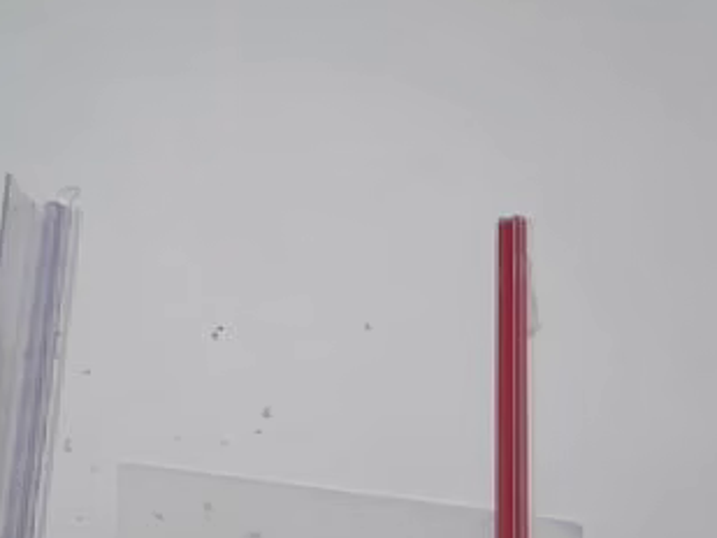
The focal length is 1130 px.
> what's the real distance point [699, 223] to point [346, 137]
Roughly is fine.
About 13 centimeters
> Point [367, 518]: less than 28 centimeters from camera? Return a boolean.
False
> Range to point [592, 277]? Roughly is fine.
About 39 centimeters
> depth from camera for point [676, 214]
Roughly is fine.
About 40 centimeters
> What's the length of the vector from point [592, 277] to point [175, 328]? Roughly is fine.
About 15 centimeters
> I want to know how far point [175, 328] is from the camera. Roughly is fine.
About 40 centimeters
